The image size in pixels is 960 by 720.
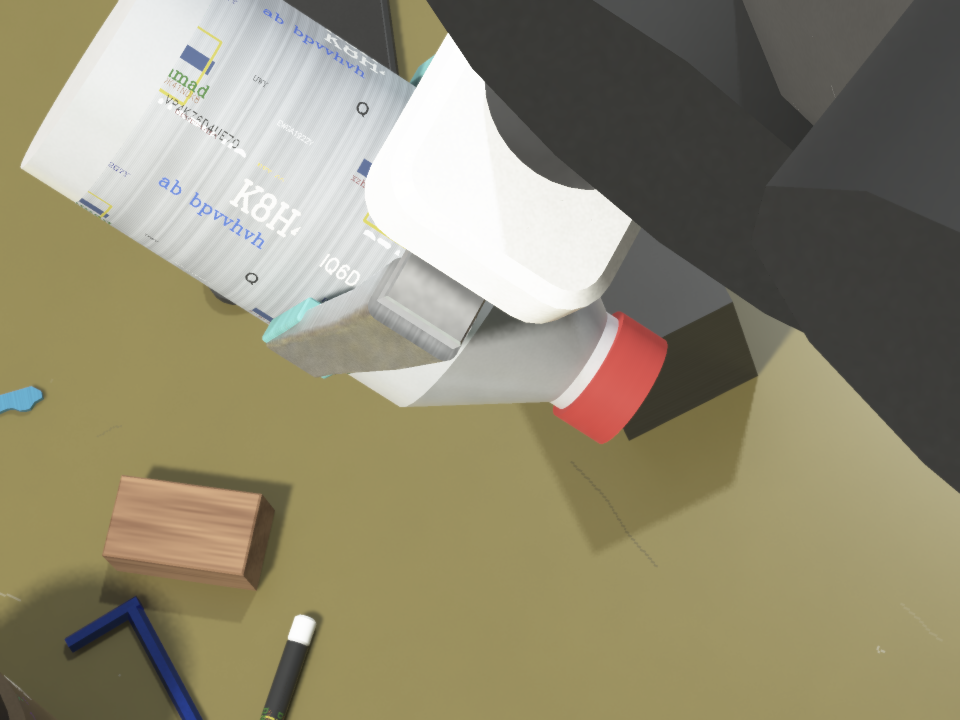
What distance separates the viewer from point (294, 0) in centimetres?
120.2

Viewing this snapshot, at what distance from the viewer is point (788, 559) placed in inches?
43.50

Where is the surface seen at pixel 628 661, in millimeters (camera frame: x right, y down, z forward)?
(47, 96, 1103)

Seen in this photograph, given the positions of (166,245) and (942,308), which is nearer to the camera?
(942,308)

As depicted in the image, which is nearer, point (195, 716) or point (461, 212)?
point (461, 212)

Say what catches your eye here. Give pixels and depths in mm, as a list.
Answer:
- block (188, 532): 1128 mm

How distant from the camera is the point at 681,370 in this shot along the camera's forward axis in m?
1.097

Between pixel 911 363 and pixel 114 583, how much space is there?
0.803m

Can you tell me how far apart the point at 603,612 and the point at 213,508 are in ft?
0.434

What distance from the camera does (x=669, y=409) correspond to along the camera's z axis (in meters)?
1.121

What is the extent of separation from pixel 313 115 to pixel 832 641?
367mm

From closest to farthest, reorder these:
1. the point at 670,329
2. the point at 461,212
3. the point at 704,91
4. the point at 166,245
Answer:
the point at 704,91 < the point at 461,212 < the point at 166,245 < the point at 670,329

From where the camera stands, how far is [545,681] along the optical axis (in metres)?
1.106

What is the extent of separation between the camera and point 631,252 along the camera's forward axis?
42.52 inches

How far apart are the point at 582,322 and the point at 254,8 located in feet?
0.354

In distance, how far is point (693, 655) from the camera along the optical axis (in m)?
1.100

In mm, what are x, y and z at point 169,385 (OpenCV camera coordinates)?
(-105, 9, 1169)

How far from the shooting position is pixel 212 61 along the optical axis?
785 mm
